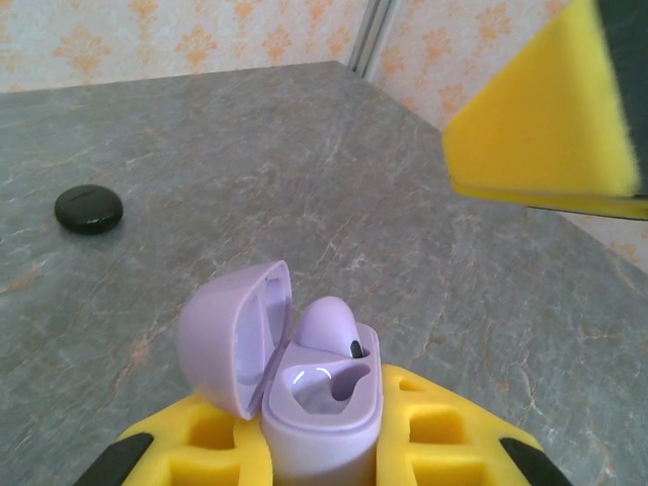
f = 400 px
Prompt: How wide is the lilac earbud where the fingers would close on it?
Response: 0.012 m.

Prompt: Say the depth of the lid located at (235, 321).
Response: 0.061 m.

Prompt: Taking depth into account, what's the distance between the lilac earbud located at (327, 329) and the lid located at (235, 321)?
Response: 0.026 m.

